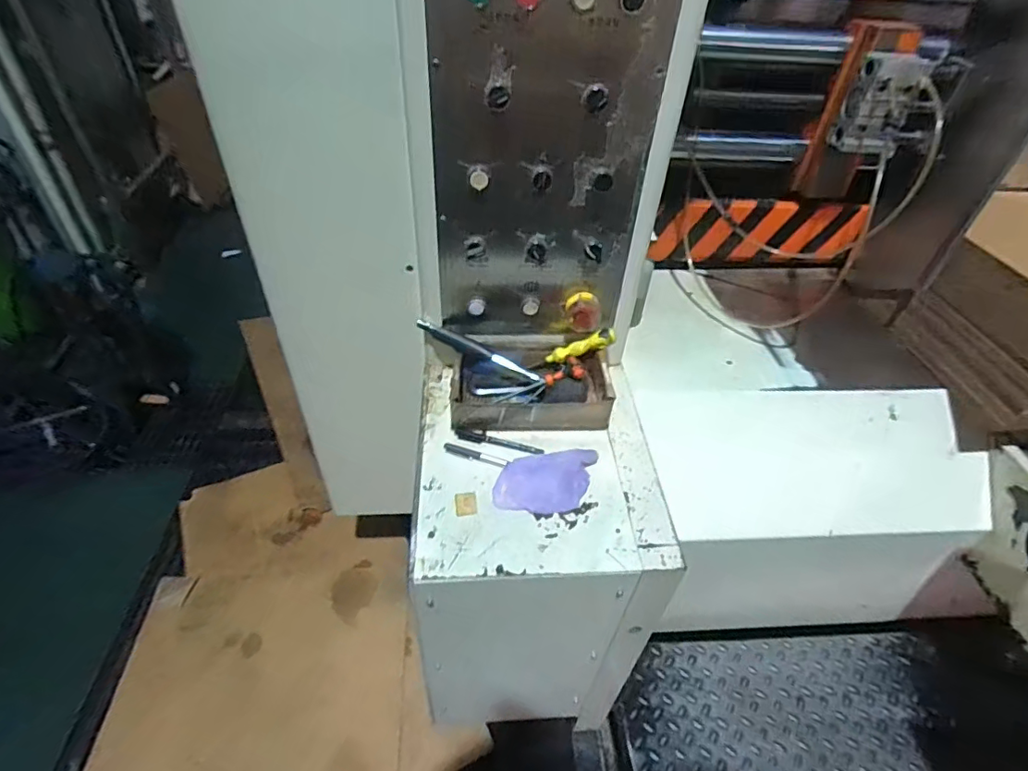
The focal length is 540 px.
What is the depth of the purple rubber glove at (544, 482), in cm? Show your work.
Edges: (491, 492), (589, 478)
Actual size across the line of sight ≈ 14.2 cm
Apparent size = √((589 - 491)² + (492 - 478)²) = 99 px
Depth = focal length × actual size / apparent size = 540 × 14.2 / 99 = 77.5 cm
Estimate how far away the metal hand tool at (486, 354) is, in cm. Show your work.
Edges: (416, 324), (541, 379)
Actual size across the line of sight ≈ 23.2 cm
Apparent size = √((541 - 416)² + (379 - 324)²) = 137 px
Depth = focal length × actual size / apparent size = 540 × 23.2 / 137 = 91.4 cm
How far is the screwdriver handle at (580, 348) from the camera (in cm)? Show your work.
Edges: (544, 362), (614, 334)
Actual size across the line of sight ≈ 12.6 cm
Apparent size = √((614 - 544)² + (362 - 334)²) = 75 px
Depth = focal length × actual size / apparent size = 540 × 12.6 / 75 = 90.7 cm
